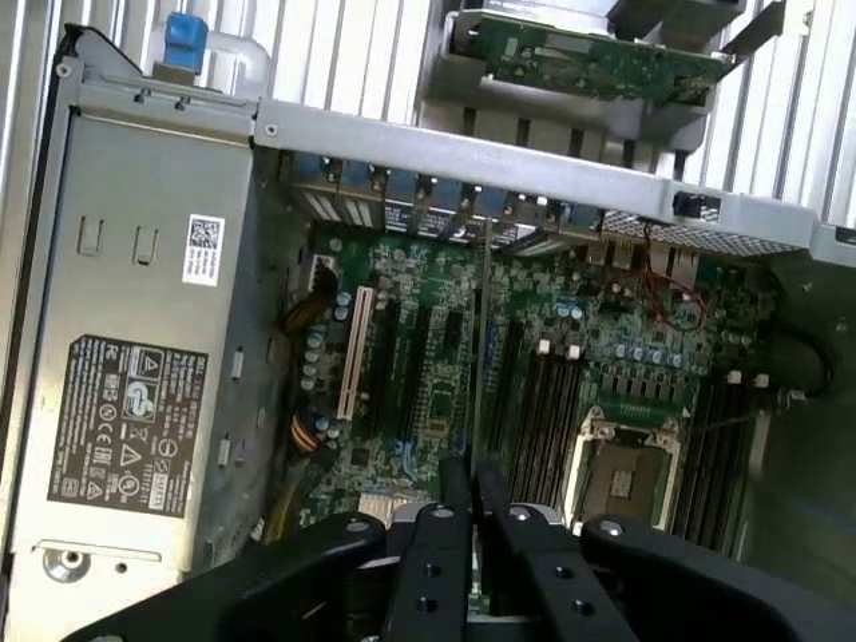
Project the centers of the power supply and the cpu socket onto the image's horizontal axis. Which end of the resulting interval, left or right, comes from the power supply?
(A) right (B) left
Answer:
B
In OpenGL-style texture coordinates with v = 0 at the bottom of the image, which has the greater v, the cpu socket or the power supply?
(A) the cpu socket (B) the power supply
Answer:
B
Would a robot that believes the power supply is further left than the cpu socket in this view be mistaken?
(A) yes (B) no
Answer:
B
